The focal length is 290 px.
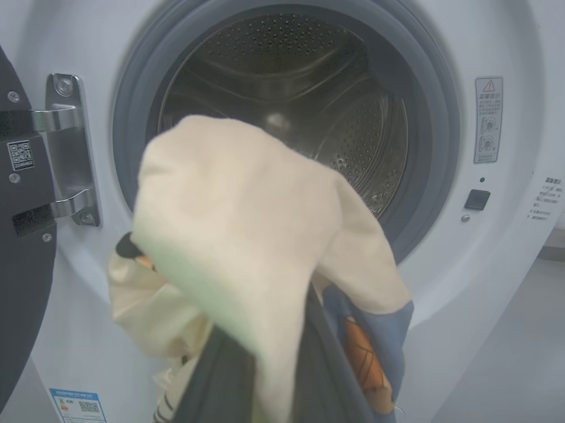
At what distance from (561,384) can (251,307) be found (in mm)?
986

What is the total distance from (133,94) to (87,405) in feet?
1.374

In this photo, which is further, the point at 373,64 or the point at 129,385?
the point at 129,385

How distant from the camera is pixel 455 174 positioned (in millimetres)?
295

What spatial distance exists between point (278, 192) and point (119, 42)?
232 mm

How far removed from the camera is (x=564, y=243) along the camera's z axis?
1337 mm

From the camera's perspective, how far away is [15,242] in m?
0.207

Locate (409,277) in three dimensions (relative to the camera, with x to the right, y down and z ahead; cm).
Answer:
(15.2, 7.9, 34.2)

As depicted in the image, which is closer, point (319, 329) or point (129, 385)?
point (319, 329)

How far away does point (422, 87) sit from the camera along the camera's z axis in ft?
0.843

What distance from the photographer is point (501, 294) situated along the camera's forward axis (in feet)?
1.109

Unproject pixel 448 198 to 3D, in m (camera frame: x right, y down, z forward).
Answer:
(0.174, -0.013, 0.305)

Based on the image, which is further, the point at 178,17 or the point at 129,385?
the point at 129,385

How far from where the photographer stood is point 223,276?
6.8cm

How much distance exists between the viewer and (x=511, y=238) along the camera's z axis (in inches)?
12.06

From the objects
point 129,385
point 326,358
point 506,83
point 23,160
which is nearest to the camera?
point 326,358

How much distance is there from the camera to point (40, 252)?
0.228 m

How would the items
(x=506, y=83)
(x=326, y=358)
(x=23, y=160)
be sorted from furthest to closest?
(x=506, y=83) → (x=23, y=160) → (x=326, y=358)

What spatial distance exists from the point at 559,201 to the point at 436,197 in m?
0.127

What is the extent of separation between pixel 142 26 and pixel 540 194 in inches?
15.56

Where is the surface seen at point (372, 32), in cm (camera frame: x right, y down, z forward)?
(7.4, -14.7, 24.2)

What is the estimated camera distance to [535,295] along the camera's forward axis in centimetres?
100.8

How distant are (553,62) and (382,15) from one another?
0.496 ft
